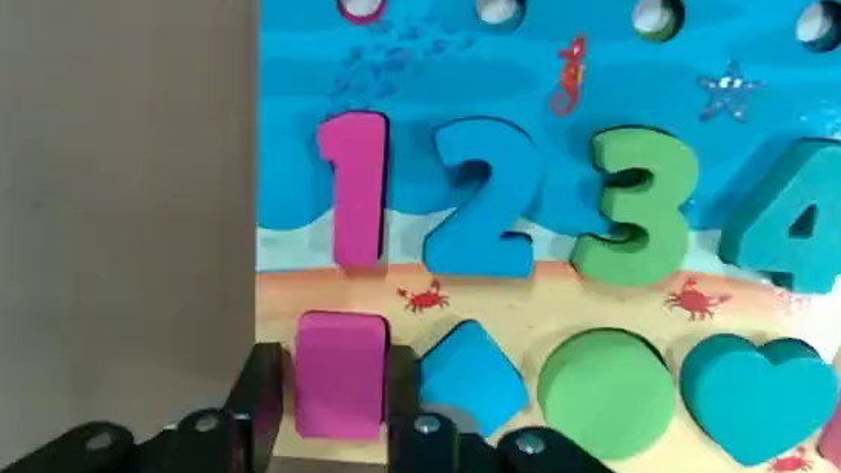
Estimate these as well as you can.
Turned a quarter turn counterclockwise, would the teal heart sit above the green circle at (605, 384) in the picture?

yes

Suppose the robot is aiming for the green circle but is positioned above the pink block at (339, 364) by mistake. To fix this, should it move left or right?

right

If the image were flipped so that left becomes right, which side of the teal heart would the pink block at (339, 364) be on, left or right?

right

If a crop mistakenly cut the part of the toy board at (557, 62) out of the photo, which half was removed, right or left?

right

